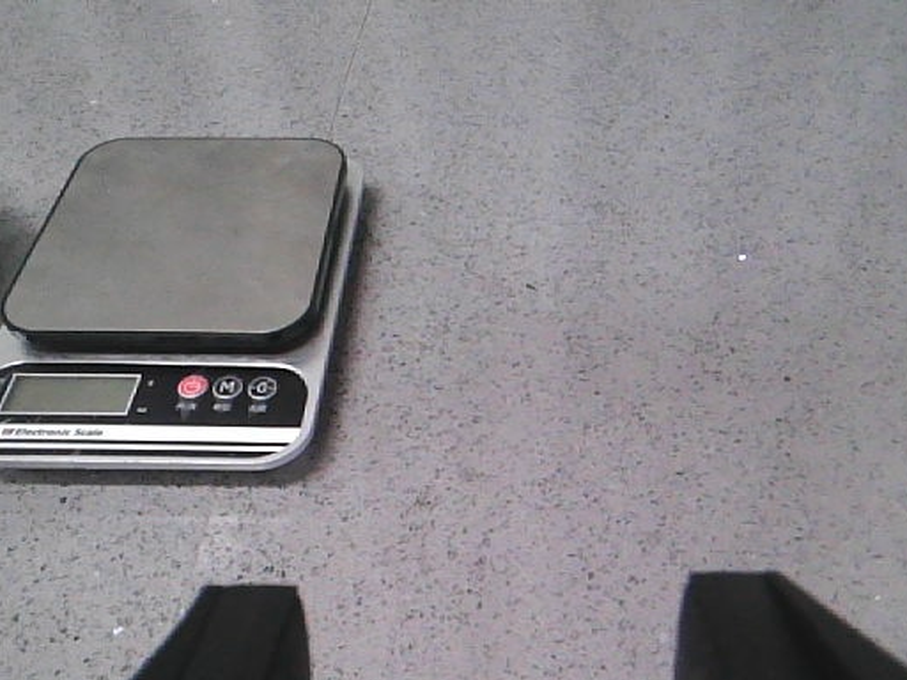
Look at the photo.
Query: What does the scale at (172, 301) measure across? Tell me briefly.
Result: The true width of the scale at (172, 301) is 5.6 in.
